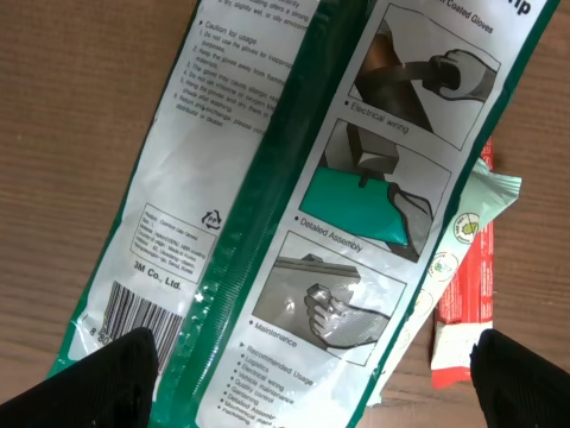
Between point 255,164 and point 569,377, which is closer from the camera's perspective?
point 569,377

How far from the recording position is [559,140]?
177 millimetres

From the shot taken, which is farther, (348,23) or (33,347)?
(33,347)

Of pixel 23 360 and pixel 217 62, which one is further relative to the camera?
pixel 23 360

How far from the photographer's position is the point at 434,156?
14.3 cm

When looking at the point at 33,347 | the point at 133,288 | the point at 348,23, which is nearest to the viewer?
the point at 348,23

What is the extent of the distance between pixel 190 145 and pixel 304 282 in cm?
7.2

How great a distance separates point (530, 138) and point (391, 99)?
0.284ft

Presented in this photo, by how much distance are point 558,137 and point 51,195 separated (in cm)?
24.1

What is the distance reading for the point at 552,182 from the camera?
0.18 m

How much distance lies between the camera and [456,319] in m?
0.18

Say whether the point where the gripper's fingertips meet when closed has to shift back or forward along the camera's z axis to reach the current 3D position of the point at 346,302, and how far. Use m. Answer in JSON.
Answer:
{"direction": "forward", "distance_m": 0.055}

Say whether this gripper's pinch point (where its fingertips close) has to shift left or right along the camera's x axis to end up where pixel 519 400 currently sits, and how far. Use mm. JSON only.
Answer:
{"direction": "right", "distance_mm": 41}

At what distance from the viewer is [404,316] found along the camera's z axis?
5.93 inches

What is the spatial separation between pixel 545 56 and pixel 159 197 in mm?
188

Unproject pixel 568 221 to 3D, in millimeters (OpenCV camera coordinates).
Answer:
(142, 4, 182)

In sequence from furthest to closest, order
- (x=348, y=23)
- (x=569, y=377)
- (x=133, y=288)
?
(x=133, y=288) → (x=348, y=23) → (x=569, y=377)

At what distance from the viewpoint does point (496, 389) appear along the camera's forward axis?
0.266ft

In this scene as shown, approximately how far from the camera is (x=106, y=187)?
0.18m

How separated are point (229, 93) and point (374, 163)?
0.210 ft

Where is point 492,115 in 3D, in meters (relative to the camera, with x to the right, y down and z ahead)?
(0.082, -0.039, 0.146)

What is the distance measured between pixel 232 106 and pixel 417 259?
9.5 cm

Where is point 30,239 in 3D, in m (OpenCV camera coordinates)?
(-0.117, 0.012, 0.184)

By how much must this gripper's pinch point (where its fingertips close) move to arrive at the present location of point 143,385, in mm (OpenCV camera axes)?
(-40, 7, 0)

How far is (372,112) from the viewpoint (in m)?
0.14

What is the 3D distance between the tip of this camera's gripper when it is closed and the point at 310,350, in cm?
6.4

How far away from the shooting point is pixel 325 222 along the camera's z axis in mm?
149
